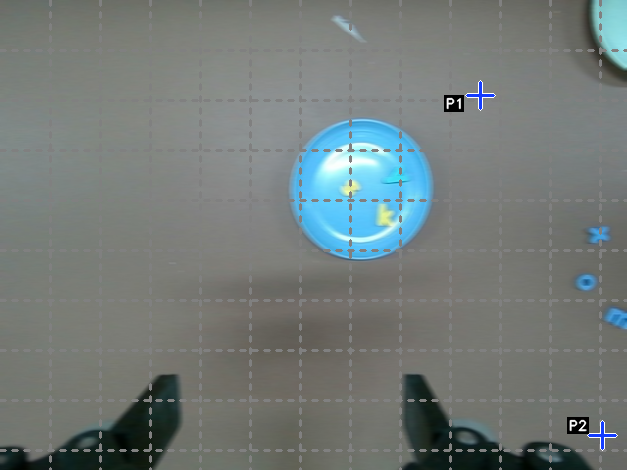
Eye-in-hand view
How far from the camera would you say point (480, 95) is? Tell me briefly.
Along the camera's viewing axis, point (480, 95) is 0.544 m out.
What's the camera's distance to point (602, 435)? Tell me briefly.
Measured from the camera, point (602, 435) is 0.606 m away.
